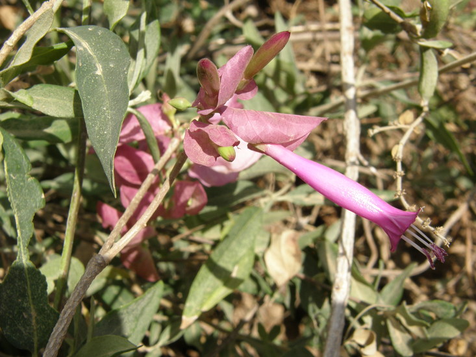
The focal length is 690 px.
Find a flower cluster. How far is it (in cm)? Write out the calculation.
Location: (281, 141)
Edges: (197, 74), (443, 259)
Span in the image = sqrt((443 - 197)**2 + (259 - 74)**2) = 308 px
Real span ~ 5.6 cm
Depth = focal length * real span / span in the image = 690 * 5.6 / 308 = 12.5 cm
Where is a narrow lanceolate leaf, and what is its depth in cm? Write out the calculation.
Location: (102, 88)
Edges: (95, 26), (113, 192)
Span in the image = sqrt((113 - 95)**2 + (192 - 26)**2) = 167 px
Real span ~ 3.1 cm
Depth = focal length * real span / span in the image = 690 * 3.1 / 167 = 12.8 cm
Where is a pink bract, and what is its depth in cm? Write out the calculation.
Location: (136, 128)
Edges: (119, 137), (164, 114)
Span in the image = sqrt((164 - 119)**2 + (137 - 114)**2) = 51 px
Real span ~ 1.2 cm
Depth = focal length * real span / span in the image = 690 * 1.2 / 51 = 16.2 cm
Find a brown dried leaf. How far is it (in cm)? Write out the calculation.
Location: (283, 257)
Edges: (279, 285), (287, 230)
Span in the image = sqrt((287 - 279)**2 + (285 - 230)**2) = 56 px
Real span ~ 1.5 cm
Depth = focal length * real span / span in the image = 690 * 1.5 / 56 = 18.5 cm
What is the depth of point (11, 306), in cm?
14.2
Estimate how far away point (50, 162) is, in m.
0.214
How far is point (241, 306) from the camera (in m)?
0.250
